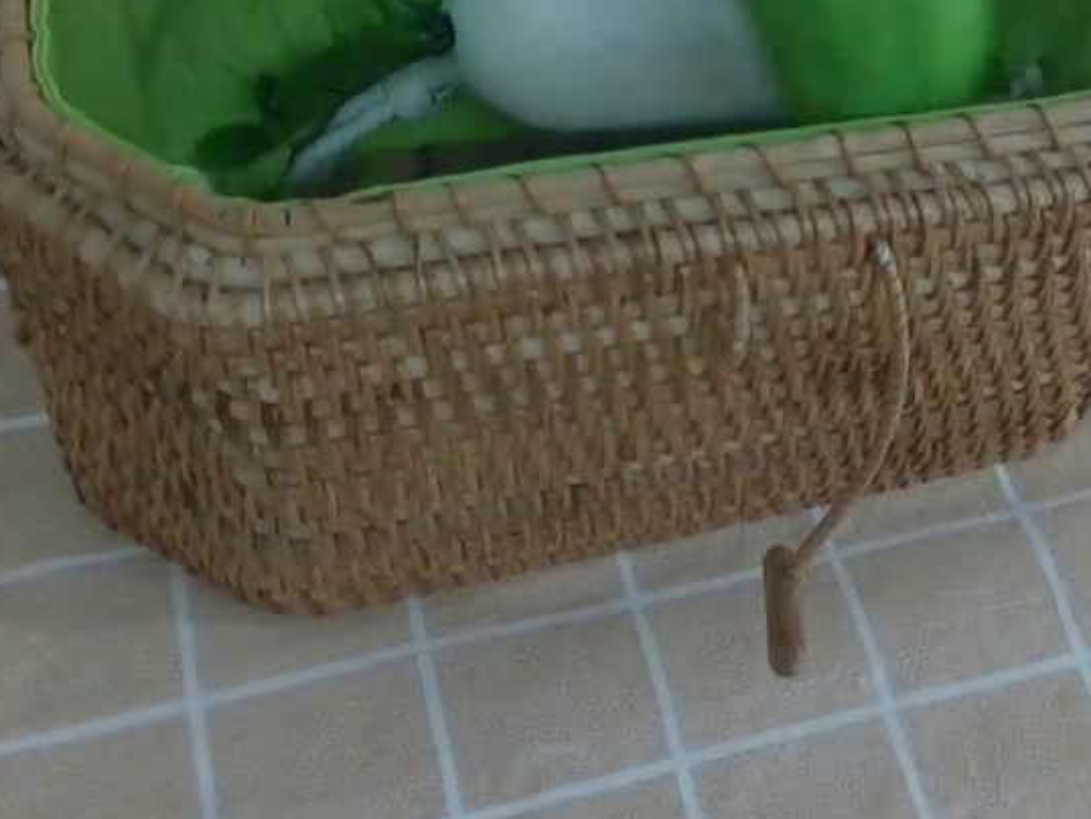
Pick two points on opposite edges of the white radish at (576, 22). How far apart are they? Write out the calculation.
Physical span ≈ 6.9 cm
Edge pixels: (453, 27), (753, 15)
Apparent span = √((753 - 453)² + (27 - 15)²) = 300 px
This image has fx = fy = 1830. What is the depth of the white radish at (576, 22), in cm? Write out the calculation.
Depth = focal length · physical span / apparent span = 1830 · 6.9 / 300 = 42.1 cm
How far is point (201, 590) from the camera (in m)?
0.415
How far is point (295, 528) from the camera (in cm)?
36.3
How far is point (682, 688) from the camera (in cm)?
41.9
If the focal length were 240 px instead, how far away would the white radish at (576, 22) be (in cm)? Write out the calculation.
Depth = focal length · physical span / apparent span = 240 · 6.9 / 300 = 5.5 cm
